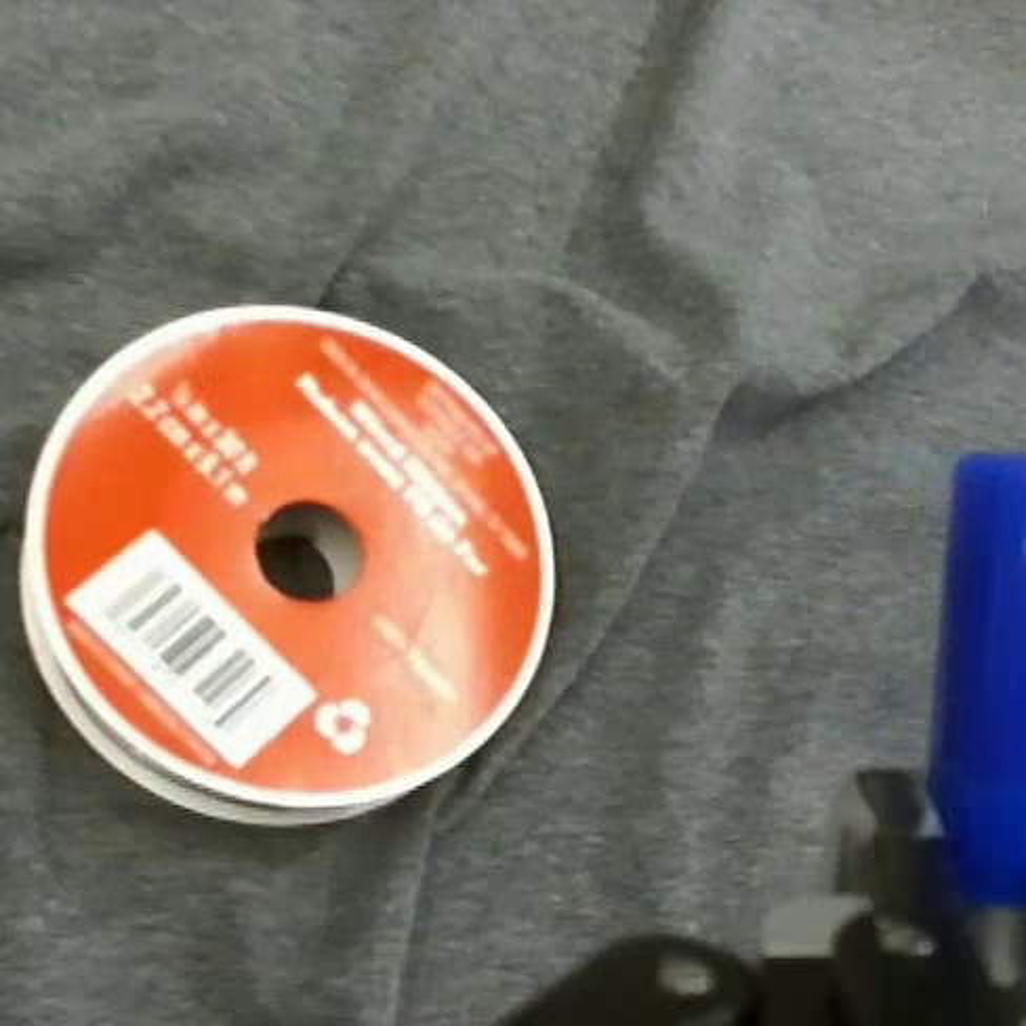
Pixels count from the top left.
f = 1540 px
Q: Width across the red-labeled ribbon spool, please. (in centimetres) Format: JSON
A: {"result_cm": 10.0}
Q: How far into the scene is the blue-capped marker, counting from the camera, in centimetres? Format: JSON
A: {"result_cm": 16.2}
Q: How much distance separates the camera from the red-labeled ribbon spool, in centimetres? Format: JSON
A: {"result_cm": 30.6}
